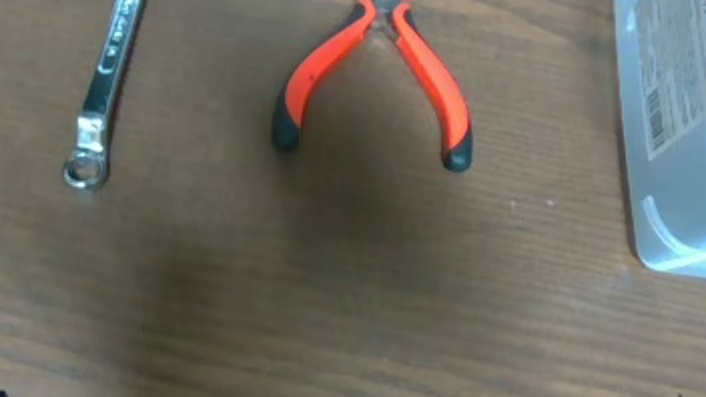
- how far away is the wrench near column 121, row 21 from the camera in this shot
Report lengths in cm.
- 27.5 centimeters
- which is nearer, the printed label near column 682, row 31 or the spot at pixel column 580, row 137
- the printed label near column 682, row 31
- Checking: how far is the spot at pixel column 484, row 103 from my camera right now? Report lengths in cm.
- 29.8 centimeters
- Along the viewing direction, how far away is the spot at pixel column 99, row 83? Report lengths in cm.
- 26.2 centimeters
- From the viewpoint of this shot, is the spot at pixel column 105, row 229 under 40 centimeters away? Write 1 for yes and 0 for no.
- 1
